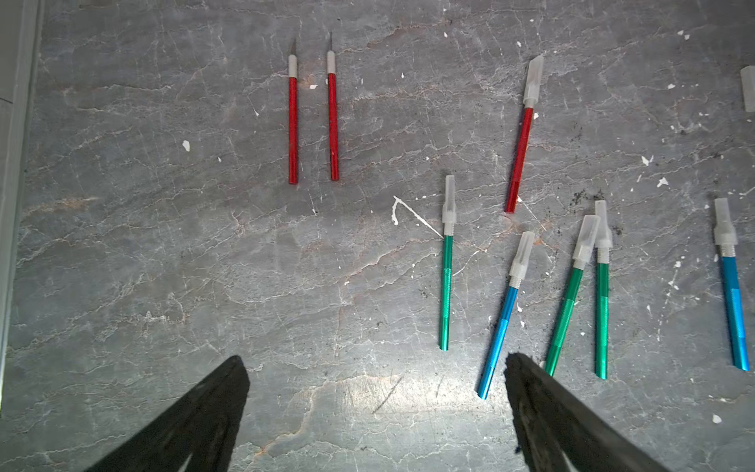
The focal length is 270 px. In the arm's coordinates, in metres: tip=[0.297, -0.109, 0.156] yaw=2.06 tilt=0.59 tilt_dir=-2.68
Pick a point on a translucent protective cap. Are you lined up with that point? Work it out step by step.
Translucent protective cap: at (591, 222)
Spot straight below the gripper: (374, 306)
Error right in the image: about 0.195 m
Error up in the image: about 0.070 m
Image right, in the arm's axes = (cos(yaw), sin(yaw)) = (cos(2.06), sin(2.06)) = (-0.470, 0.883)
Image up, in the arm's axes = (-sin(yaw), cos(yaw)) = (-0.883, -0.470)
Move = error right * image right + error up * image up = 0.195 * (-0.470, 0.883) + 0.070 * (-0.883, -0.470) = (-0.153, 0.139) m
Target = tip + move = (0.297, -0.109) + (-0.153, 0.139) = (0.144, 0.030) m
Length of the move = sqrt((-0.153)^2 + 0.139^2) = 0.207 m
Lined up (within 0.02 m)? 0.207 >= 0.02, so no
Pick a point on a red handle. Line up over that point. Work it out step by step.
Red handle: at (528, 110)
Spot straight below the gripper: (374, 306)
Error right in the image: about 0.142 m
Error up in the image: about 0.167 m
Image right, in the arm's axes = (cos(yaw), sin(yaw)) = (cos(2.06), sin(2.06)) = (-0.470, 0.883)
Image up, in the arm's axes = (-sin(yaw), cos(yaw)) = (-0.883, -0.470)
Move = error right * image right + error up * image up = 0.142 * (-0.470, 0.883) + 0.167 * (-0.883, -0.470) = (-0.214, 0.047) m
Target = tip + move = (0.297, -0.109) + (-0.214, 0.047) = (0.083, -0.062) m
Length of the move = sqrt((-0.214)^2 + 0.047^2) = 0.219 m
Lined up before the move (within 0.02 m)? 0.219 >= 0.02, so no
